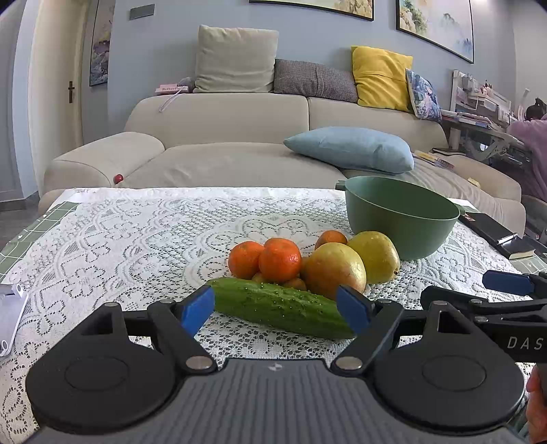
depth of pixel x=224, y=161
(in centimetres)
77.9 cm
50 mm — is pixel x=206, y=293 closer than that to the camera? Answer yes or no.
no
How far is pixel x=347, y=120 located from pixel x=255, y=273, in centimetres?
127.4 cm
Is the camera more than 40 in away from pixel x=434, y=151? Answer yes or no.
yes
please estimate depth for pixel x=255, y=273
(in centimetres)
27.3 cm
